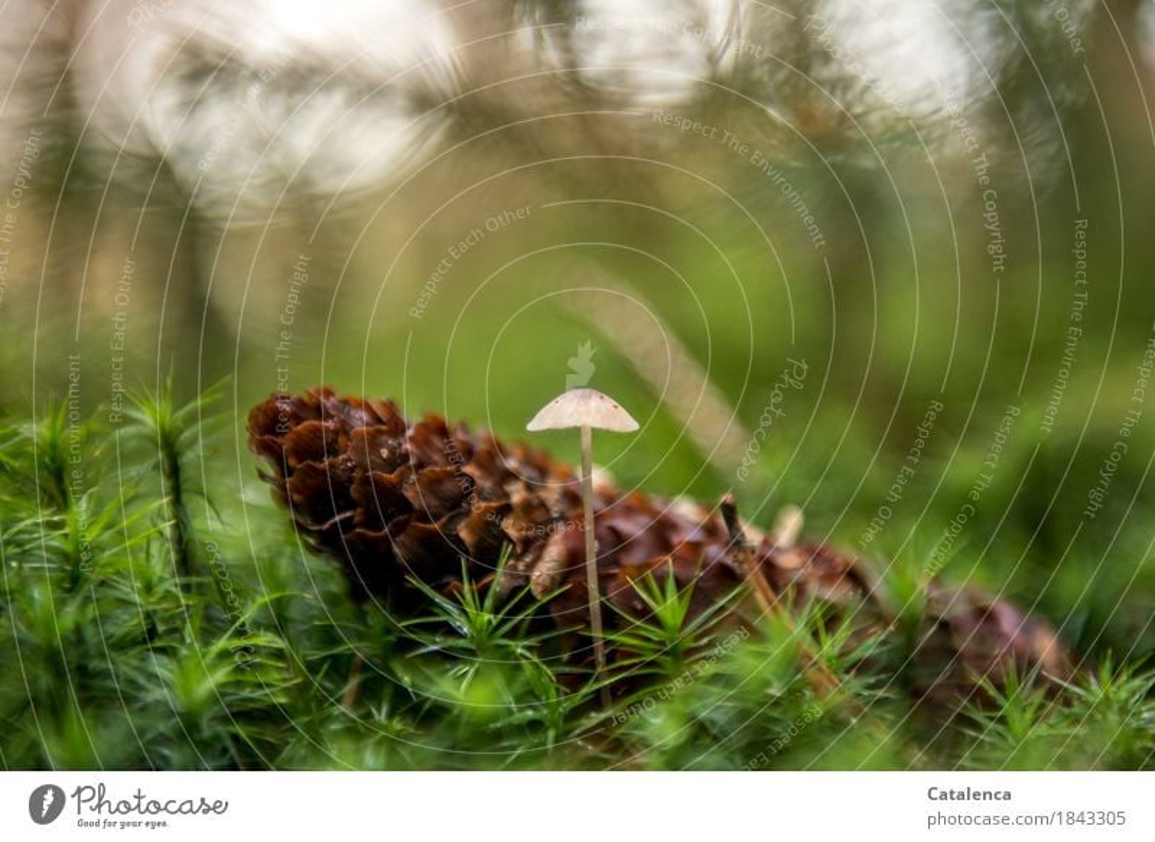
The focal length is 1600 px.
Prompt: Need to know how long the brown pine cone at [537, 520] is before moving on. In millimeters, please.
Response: 119

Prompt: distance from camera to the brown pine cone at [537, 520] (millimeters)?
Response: 228

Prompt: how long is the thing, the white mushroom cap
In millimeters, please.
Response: 14

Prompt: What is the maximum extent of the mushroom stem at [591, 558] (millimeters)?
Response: 39

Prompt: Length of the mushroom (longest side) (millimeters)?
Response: 43

